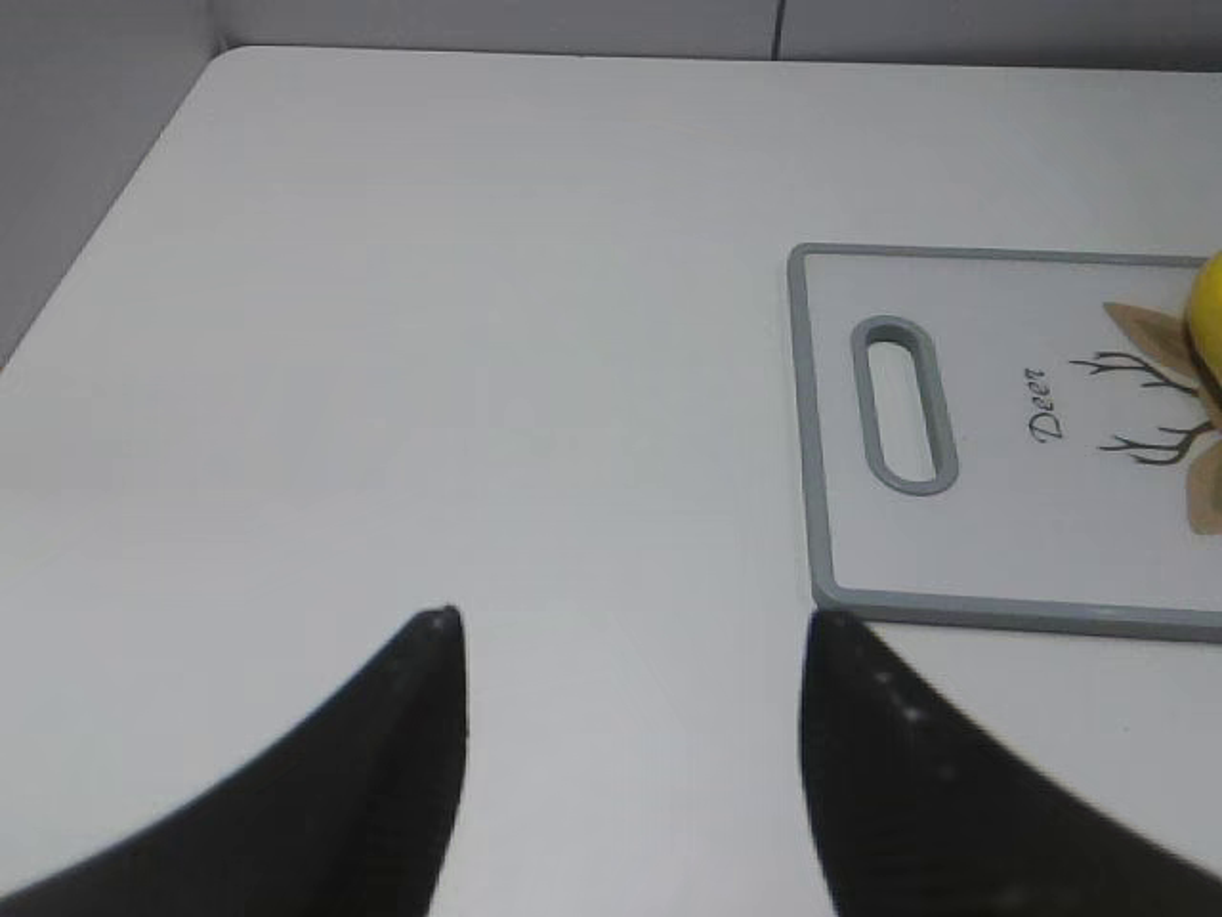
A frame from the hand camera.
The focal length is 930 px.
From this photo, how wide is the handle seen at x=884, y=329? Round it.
4 cm
